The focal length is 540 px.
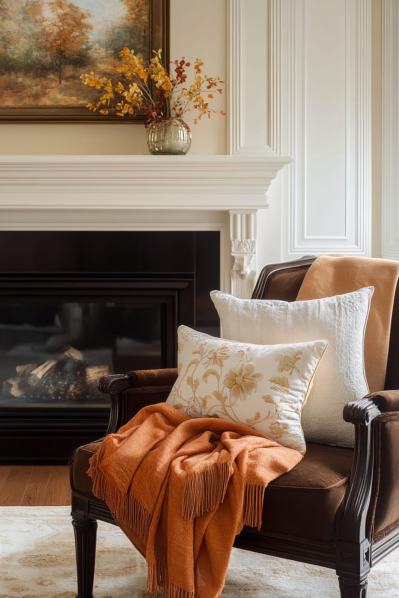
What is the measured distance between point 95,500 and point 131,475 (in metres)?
0.17

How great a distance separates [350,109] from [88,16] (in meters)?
1.43

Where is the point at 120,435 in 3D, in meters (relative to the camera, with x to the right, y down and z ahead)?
(-0.22, 0.38, 1.50)

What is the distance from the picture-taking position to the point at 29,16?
9.07ft

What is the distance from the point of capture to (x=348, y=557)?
1187mm

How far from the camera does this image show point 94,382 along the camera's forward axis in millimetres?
2975

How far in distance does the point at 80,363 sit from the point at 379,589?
1.85 m

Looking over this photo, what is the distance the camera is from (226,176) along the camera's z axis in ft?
8.42

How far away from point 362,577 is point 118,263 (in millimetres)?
1938

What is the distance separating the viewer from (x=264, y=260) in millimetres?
2803

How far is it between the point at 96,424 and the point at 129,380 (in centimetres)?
126

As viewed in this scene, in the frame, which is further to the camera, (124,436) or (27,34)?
(27,34)

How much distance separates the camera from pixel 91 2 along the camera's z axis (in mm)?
2760

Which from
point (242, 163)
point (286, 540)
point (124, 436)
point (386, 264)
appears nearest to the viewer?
point (286, 540)

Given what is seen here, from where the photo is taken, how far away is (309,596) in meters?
1.61

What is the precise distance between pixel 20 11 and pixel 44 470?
2351 millimetres

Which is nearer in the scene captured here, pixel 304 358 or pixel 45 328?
pixel 304 358

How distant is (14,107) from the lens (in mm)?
2779

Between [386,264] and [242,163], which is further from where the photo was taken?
[242,163]

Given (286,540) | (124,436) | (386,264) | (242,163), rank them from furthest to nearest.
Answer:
(242,163) > (386,264) > (124,436) > (286,540)

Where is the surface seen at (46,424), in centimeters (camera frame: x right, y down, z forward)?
(-81, 67, 286)

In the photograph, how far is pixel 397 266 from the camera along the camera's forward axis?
70.5 inches

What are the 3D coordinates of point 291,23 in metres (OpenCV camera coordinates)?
(0.47, -1.41, 2.75)
